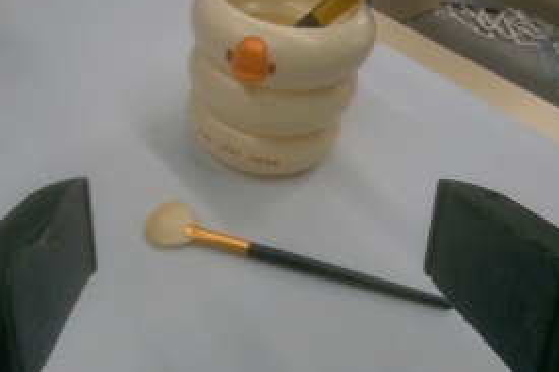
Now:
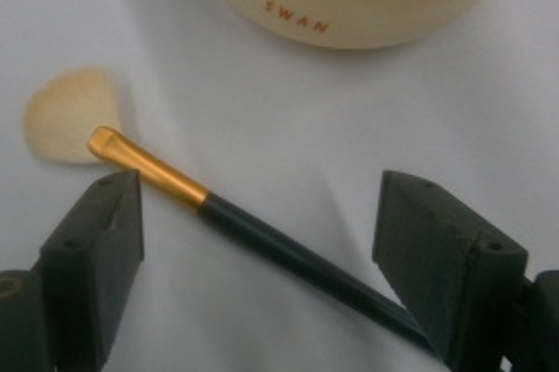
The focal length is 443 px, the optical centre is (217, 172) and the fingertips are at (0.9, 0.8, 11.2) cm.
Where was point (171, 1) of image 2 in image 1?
[196, 169]
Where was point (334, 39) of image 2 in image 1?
[282, 168]
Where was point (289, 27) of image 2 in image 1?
[262, 166]
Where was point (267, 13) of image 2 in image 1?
[251, 161]
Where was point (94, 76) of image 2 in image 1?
[177, 203]
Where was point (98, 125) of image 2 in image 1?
[186, 223]
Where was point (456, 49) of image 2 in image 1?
[335, 168]
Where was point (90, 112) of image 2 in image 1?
[180, 219]
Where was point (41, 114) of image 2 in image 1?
[158, 223]
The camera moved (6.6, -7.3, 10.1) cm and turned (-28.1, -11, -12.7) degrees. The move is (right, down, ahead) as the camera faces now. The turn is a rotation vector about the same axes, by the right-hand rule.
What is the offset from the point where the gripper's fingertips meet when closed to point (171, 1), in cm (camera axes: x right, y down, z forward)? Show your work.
Same point in image 1: (196, 169)
Lens distortion: small
Without the rotation = (196, 169) rotated by (28.1, 11, 12.7) degrees = (314, -64)
Shift in x = 314 - 171 = 143 px
Pixels from centre = 314 - 217 = 97 px
Depth = (focal length * move right - pixels from centre * move ahead) / shift = (443 * 6.6 - 97 * 10.1) / 143 = (2923.8 - 979.7) / 143 = 1944.1 / 143 = 13.6 cm
Right of the camera = (x - centre x) * depth / focal length = (171 - 217) * 13.6 / 443 = -1.4 cm
Down from the camera = (y - centre y) * depth / focal length = (1 - 172) * 13.6 / 443 = -5.2 cm
Offset = (right, down, depth) - fingertips = (-1.4, -5.2, 13.6) - (0.9, 0.8, 11.2) = (-2.3, -6.0, 2.4) cm
Would closing now pinch that exact spot? no
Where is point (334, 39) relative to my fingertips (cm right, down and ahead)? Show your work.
Same point in image 1: (282, 168)
Lens distortion: small
Without the rotation = (282, 168) rotated by (28.1, 11, 12.7) degrees = (415, -46)
Shift in y = -46 - 39 = -85 px
Pixels from centre = -46 - 172 = -218 px
Depth = (focal length * move down - pixels from centre * move ahead) / shift = (443 * (-7.3) - (-218) * 10.1) / (-85) = (-3233.9 - (-2201.8)) / (-85) = -1032.1 / (-85) = 12.1 cm
Right of the camera = (x - centre x) * depth / focal length = (334 - 217) * 12.1 / 443 = 3.2 cm
Down from the camera = (y - centre y) * depth / focal length = (39 - 172) * 12.1 / 443 = -3.6 cm
Offset = (right, down, depth) - fingertips = (3.2, -3.6, 12.1) - (0.9, 0.8, 11.2) = (2.3, -4.4, 0.9) cm
Would closing now pinch that exact spot? no
